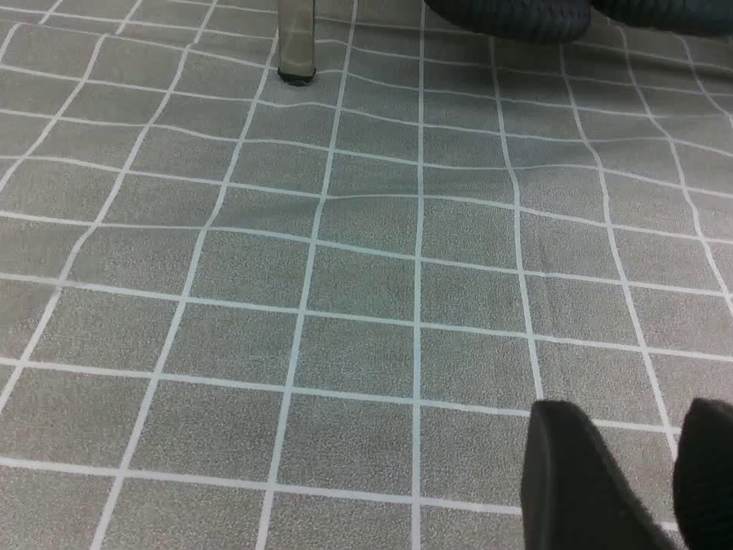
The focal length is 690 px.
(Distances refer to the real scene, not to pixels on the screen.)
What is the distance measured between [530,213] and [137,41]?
0.929 feet

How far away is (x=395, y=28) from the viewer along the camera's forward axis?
510 mm

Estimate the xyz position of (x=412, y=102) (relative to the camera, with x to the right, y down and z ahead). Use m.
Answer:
(0.029, -0.108, 0.434)

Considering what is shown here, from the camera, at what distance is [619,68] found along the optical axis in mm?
495

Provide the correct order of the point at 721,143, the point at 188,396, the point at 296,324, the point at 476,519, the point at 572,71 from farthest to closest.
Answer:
the point at 572,71 > the point at 721,143 > the point at 296,324 > the point at 188,396 > the point at 476,519

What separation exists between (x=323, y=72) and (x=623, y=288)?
240mm

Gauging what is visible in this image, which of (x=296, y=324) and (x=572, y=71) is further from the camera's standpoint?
(x=572, y=71)

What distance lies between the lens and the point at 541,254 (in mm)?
335

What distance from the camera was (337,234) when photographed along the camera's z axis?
0.330 metres

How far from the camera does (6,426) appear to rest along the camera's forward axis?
0.237 metres

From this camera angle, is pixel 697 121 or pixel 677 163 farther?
pixel 697 121

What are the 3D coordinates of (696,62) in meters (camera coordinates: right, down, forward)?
(0.243, -0.157, 0.513)

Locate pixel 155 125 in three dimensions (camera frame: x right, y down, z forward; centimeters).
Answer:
(-11.8, -8.3, 38.8)

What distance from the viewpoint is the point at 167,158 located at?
0.365 m

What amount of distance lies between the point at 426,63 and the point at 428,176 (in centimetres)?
13.4

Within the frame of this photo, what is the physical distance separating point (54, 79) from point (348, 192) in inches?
7.78

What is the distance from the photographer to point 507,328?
296mm

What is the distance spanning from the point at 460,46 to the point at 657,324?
27.2cm

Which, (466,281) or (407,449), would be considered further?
(466,281)

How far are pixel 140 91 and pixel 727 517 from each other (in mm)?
390

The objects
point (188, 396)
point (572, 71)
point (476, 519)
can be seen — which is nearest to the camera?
point (476, 519)

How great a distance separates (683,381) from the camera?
284mm

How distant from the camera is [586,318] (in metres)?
0.306
